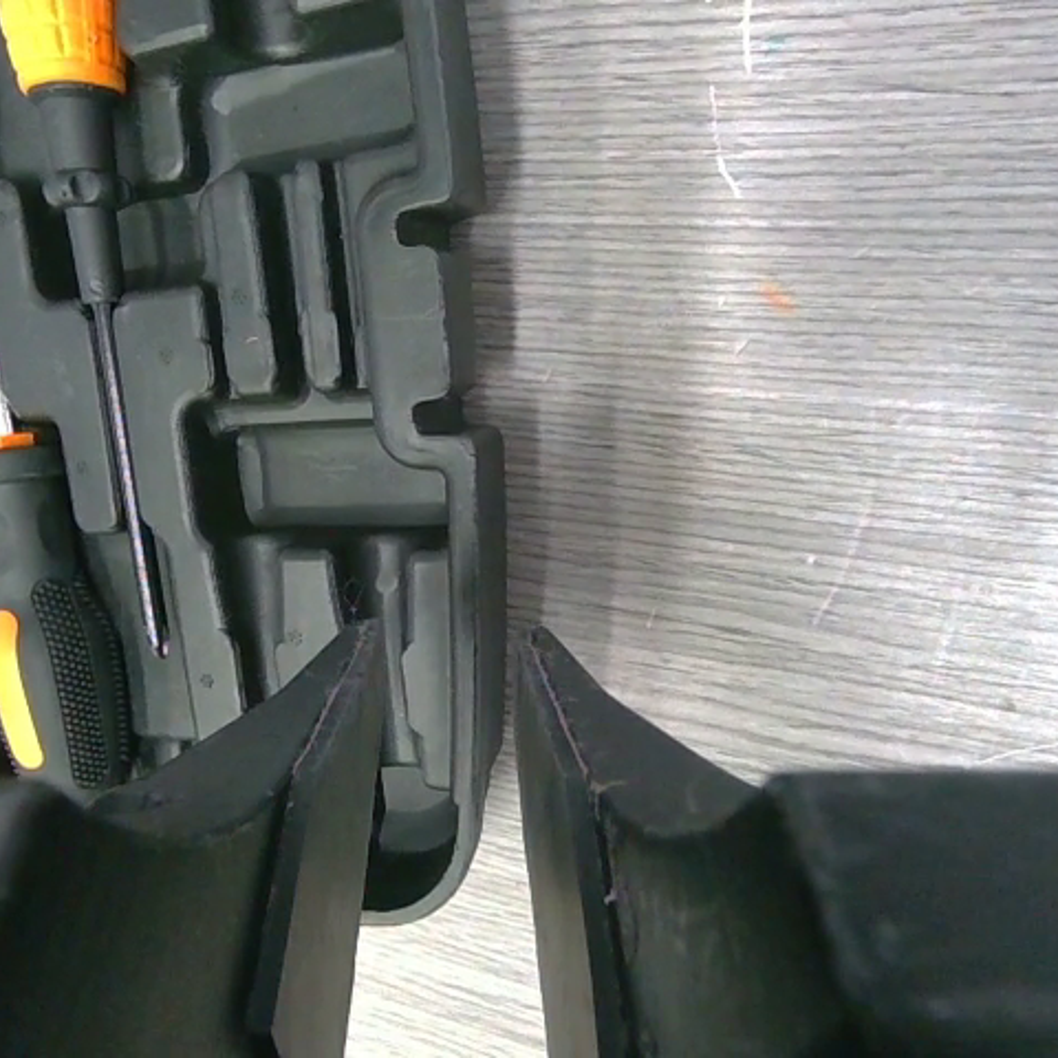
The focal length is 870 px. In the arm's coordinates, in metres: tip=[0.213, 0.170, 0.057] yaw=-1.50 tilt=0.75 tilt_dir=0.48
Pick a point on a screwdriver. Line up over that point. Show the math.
Screwdriver: at (65, 56)
Going straight down, the gripper lands at: (484, 611)
Offset right in the image: about -0.084 m
Offset up in the image: about 0.107 m
Image right, in the arm's axes = (cos(yaw), sin(yaw)) = (cos(-1.50), sin(-1.50)) = (0.071, -0.997)
Image up, in the arm's axes = (-sin(yaw), cos(yaw)) = (0.997, 0.071)
Move = offset right * image right + offset up * image up = -0.084 * (0.071, -0.997) + 0.107 * (0.997, 0.071) = (0.101, 0.091) m
Target = tip + move = (0.213, 0.170) + (0.101, 0.091) = (0.314, 0.261) m
Distance to move = sqrt(0.101^2 + 0.091^2) = 0.136 m
Lined up before the move (within 0.02 m)? 0.136 >= 0.02, so no
